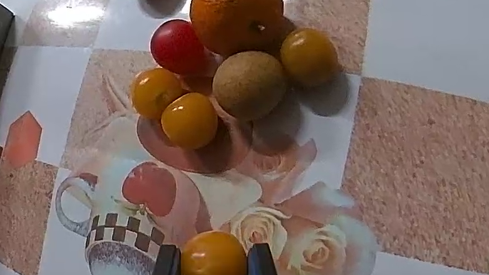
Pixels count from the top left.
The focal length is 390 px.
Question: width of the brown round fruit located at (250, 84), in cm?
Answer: 2.6 cm

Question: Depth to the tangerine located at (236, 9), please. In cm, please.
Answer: 12.8 cm

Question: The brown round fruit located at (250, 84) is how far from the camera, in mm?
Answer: 132 mm

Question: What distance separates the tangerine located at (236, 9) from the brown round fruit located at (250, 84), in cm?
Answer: 2.8 cm

